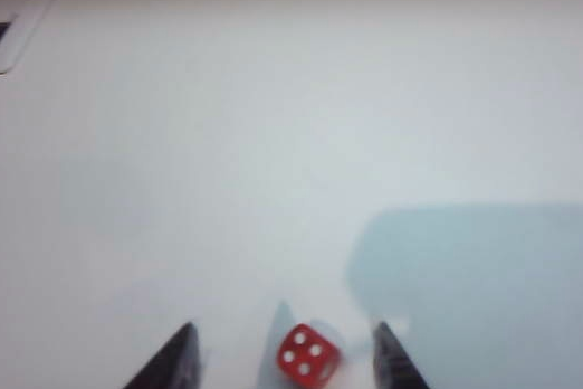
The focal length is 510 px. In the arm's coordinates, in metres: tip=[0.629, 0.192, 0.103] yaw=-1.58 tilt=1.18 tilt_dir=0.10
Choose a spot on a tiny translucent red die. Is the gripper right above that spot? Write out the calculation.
Tiny translucent red die: pixel (306, 357)
Where the gripper would land: (337, 363)
Gap right in the picture ≈ -0.008 m
Gap up in the picture ≈ 0.001 m
Picture right, in the arm's axes = (cos(yaw), sin(yaw)) = (cos(-1.58), sin(-1.58)) = (-0.009, -1.000)
Picture up, in the arm's axes = (-sin(yaw), cos(yaw)) = (1.000, -0.009)
Move = gap right * picture right + gap up * picture up = -0.008 * (-0.009, -1.000) + 0.001 * (1.000, -0.009) = (0.001, 0.008) m
Goal = tip + move = (0.629, 0.192) + (0.001, 0.008) = (0.630, 0.200) m
Length of the move = sqrt(0.001^2 + 0.008^2) = 0.008 m
Lined up (within 0.02 m)? 0.008 < 0.02, so yes
